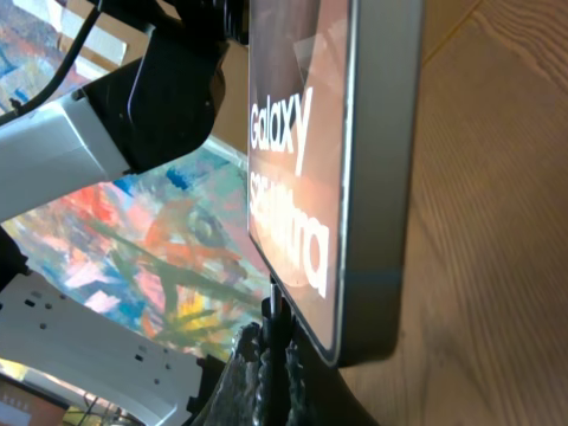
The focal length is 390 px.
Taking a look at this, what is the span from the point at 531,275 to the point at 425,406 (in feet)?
0.47

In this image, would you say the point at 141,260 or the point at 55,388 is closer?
the point at 141,260

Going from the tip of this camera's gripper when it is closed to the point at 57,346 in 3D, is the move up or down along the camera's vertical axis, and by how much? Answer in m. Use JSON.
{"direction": "down", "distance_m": 0.077}

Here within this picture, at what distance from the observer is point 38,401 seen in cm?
139.6

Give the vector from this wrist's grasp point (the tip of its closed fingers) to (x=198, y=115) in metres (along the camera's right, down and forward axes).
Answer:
(-0.043, -0.088, 0.113)

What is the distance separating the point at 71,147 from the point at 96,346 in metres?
0.20

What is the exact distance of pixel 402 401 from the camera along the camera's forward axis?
366 mm

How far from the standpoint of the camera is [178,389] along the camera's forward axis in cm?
35.5

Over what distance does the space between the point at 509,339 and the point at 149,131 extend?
30.7 centimetres

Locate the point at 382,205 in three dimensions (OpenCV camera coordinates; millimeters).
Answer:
(11, -1, 44)

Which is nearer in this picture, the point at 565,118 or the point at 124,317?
the point at 565,118

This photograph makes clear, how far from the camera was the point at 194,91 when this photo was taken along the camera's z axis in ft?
0.67

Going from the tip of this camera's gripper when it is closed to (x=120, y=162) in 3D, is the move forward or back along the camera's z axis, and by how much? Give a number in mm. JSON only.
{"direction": "forward", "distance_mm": 122}

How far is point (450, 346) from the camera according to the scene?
35.4 centimetres

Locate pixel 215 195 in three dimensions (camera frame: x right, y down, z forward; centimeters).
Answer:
(-17.2, -4.4, 96.2)

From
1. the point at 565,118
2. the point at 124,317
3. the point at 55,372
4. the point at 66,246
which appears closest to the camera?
the point at 55,372

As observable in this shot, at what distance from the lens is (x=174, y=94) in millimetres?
201

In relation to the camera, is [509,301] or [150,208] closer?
[509,301]

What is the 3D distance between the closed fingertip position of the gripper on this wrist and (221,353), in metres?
1.40

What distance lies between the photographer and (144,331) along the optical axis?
1.37m

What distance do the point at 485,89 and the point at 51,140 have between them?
1.646 ft

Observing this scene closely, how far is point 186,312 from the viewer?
4.183 ft

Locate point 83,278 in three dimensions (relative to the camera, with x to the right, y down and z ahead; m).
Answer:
(-0.651, 0.213, 1.214)

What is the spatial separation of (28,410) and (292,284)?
72.98 inches

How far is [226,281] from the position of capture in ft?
3.78

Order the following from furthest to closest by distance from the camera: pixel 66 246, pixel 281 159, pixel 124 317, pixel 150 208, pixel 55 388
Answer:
pixel 55 388
pixel 124 317
pixel 66 246
pixel 150 208
pixel 281 159

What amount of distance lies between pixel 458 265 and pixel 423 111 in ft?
1.03
